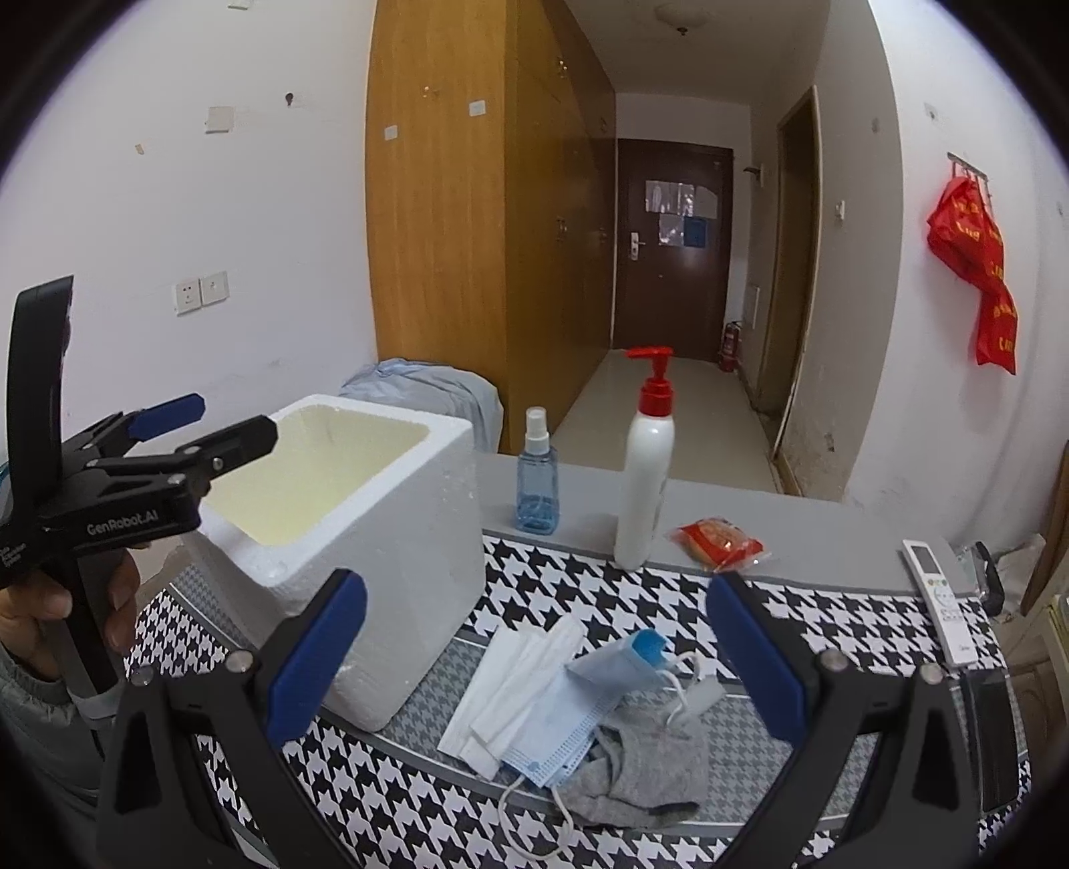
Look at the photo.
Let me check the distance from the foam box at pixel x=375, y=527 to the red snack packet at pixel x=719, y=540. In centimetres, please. 31.0 centimetres.
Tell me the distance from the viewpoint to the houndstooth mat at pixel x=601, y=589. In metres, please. 0.346 metres.
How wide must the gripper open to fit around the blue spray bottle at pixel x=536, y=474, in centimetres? 3.9 centimetres.
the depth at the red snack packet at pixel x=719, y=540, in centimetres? 36.0 centimetres.
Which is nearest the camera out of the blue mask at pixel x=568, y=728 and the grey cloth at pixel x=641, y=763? The grey cloth.
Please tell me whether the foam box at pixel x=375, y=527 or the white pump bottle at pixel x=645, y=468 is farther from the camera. The white pump bottle.
